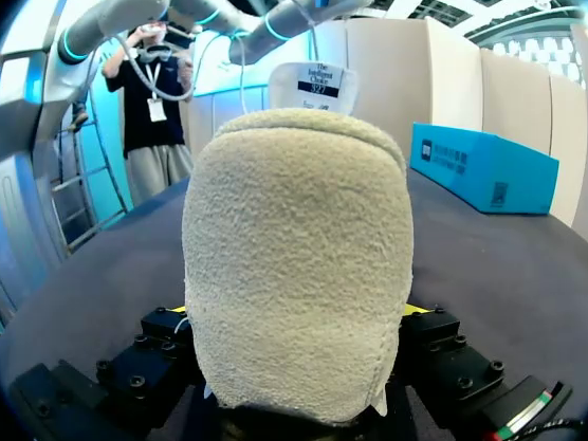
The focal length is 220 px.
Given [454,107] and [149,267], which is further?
[454,107]

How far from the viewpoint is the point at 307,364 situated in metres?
0.047

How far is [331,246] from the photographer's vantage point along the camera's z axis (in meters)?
0.049

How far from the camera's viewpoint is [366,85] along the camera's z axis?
1.484m

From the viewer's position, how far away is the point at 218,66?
1428mm

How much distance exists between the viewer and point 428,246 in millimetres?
218

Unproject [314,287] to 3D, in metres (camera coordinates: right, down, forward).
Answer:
(0.005, 0.015, 0.050)

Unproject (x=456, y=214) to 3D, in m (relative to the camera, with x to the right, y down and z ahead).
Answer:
(0.263, -0.009, 0.293)

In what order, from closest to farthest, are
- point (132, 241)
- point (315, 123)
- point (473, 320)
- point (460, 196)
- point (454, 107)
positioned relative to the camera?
1. point (315, 123)
2. point (473, 320)
3. point (132, 241)
4. point (460, 196)
5. point (454, 107)

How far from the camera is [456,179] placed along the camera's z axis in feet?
1.212

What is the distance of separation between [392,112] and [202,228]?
1821mm

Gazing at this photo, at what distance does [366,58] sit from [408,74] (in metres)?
0.372

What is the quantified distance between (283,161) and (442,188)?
495 mm

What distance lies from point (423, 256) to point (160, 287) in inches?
10.16

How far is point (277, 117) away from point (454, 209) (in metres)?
0.376

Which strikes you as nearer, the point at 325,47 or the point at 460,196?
the point at 460,196

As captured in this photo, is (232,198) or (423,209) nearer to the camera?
(232,198)

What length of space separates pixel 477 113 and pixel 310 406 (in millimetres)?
2296

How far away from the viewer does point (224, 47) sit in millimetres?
1345

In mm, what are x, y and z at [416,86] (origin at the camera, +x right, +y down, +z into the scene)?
(906, -1005, 1259)

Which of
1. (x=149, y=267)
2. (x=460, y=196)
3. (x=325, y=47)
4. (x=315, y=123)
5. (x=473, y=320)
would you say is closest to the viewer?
(x=315, y=123)

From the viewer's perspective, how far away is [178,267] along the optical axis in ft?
0.647

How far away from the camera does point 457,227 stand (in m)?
0.253
